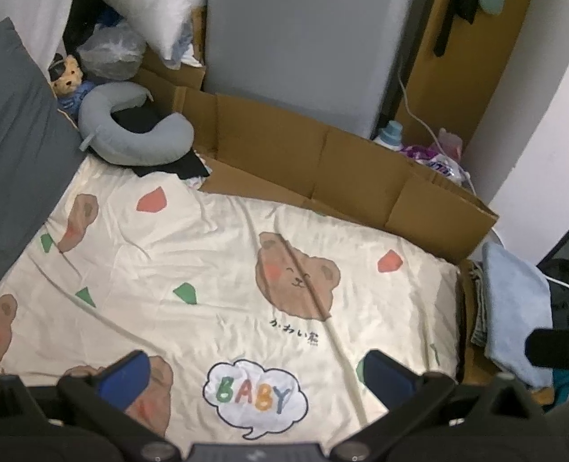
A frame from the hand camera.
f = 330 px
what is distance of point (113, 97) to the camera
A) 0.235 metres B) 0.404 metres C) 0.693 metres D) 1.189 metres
C)
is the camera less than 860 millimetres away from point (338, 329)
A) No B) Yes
B)
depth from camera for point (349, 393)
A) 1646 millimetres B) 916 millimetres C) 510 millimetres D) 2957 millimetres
C)
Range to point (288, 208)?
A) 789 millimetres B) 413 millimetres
A)
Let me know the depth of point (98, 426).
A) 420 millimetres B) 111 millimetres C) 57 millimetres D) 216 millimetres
C)
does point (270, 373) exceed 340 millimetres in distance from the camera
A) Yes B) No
A)
